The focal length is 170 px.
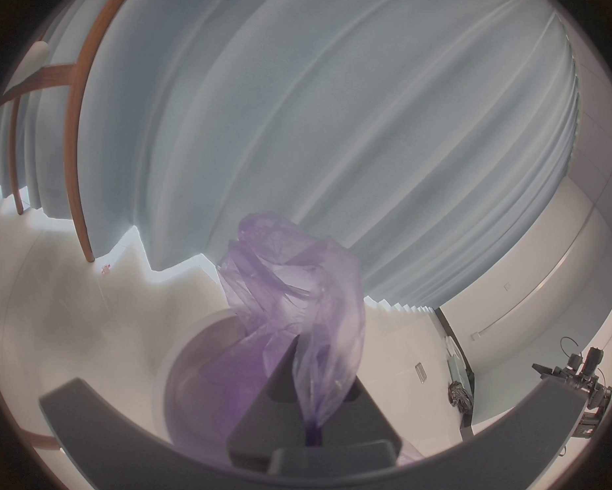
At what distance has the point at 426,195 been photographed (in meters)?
0.391

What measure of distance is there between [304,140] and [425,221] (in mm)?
405

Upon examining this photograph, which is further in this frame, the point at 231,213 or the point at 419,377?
the point at 419,377

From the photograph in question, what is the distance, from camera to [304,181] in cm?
25.2

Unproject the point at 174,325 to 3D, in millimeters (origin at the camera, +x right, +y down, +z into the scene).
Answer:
(-297, 180, 304)

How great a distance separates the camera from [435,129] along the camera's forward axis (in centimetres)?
24.0

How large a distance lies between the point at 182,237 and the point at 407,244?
577 mm

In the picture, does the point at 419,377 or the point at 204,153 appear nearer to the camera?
the point at 204,153

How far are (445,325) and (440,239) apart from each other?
1807mm

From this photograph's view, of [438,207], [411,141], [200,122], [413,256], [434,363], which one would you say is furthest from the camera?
[434,363]

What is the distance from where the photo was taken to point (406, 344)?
2.717ft

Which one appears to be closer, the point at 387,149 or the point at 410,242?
the point at 387,149

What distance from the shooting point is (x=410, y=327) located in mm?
1000

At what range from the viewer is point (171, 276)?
0.367 meters

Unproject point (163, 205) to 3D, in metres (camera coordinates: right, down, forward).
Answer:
(-0.222, -0.062, 0.215)

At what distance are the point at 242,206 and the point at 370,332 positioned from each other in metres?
0.775

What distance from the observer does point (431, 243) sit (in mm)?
548

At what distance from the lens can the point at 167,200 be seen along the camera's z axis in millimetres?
216

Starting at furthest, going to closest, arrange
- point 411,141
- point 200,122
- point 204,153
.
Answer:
point 411,141 → point 204,153 → point 200,122

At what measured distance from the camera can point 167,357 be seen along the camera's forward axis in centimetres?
11.1

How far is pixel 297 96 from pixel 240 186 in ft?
0.594

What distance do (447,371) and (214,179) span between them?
1.839m

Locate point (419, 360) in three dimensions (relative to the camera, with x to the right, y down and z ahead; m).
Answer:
(0.685, 0.702, 0.783)
